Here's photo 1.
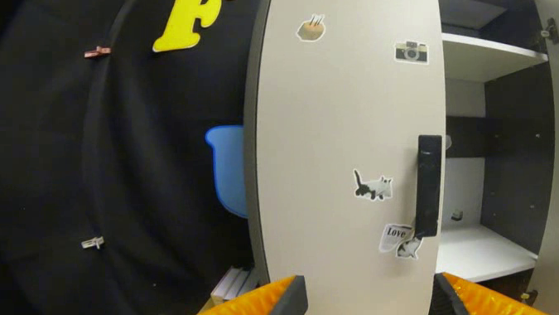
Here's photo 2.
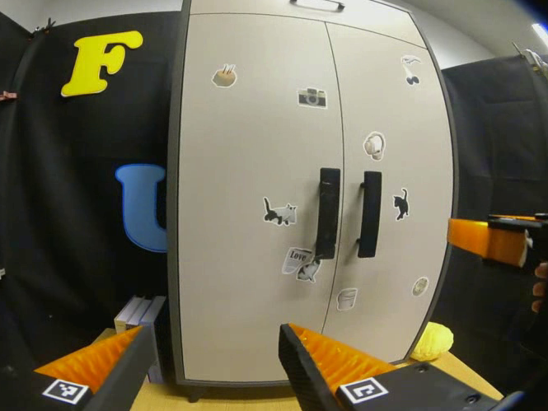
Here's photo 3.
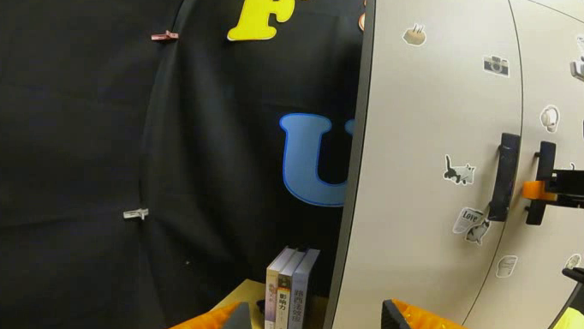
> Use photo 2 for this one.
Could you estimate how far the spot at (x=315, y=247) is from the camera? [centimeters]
The distance from the camera to the spot at (x=315, y=247) is 40.4 centimetres.
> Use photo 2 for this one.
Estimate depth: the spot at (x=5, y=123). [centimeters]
The spot at (x=5, y=123) lies at roughly 46.4 centimetres from the camera.
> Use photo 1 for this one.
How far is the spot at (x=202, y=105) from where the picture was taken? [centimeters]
Seen from the camera, the spot at (x=202, y=105) lies at a depth of 75.9 centimetres.
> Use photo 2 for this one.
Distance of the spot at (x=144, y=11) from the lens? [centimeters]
The depth of the spot at (x=144, y=11) is 65.1 centimetres.
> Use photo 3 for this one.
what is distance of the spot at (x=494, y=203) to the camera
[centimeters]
The range from the camera to the spot at (x=494, y=203) is 30.8 centimetres.
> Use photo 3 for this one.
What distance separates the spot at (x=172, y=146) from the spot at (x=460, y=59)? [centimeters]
The 3D distance between the spot at (x=172, y=146) and the spot at (x=460, y=59) comes to 83.7 centimetres.
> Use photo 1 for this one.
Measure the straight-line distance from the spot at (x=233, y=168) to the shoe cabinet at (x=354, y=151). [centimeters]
Measured point to point, the spot at (x=233, y=168) and the shoe cabinet at (x=354, y=151) are 50.7 centimetres apart.
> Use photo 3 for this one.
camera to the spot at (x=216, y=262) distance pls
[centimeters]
The estimated depth of the spot at (x=216, y=262) from the camera is 91.2 centimetres.
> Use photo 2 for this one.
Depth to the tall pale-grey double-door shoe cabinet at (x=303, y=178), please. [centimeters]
The tall pale-grey double-door shoe cabinet at (x=303, y=178) has a depth from the camera of 39.1 centimetres.
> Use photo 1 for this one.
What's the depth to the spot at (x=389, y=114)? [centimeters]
From the lens, the spot at (x=389, y=114) is about 30.6 centimetres away.
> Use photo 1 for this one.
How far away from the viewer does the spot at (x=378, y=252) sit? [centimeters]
The scene depth at the spot at (x=378, y=252) is 32.5 centimetres.
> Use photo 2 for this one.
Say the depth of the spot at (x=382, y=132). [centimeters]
Along the camera's viewing axis, the spot at (x=382, y=132) is 40.6 centimetres out.
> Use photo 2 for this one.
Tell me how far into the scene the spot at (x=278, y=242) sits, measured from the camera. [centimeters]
The scene depth at the spot at (x=278, y=242) is 39.6 centimetres.
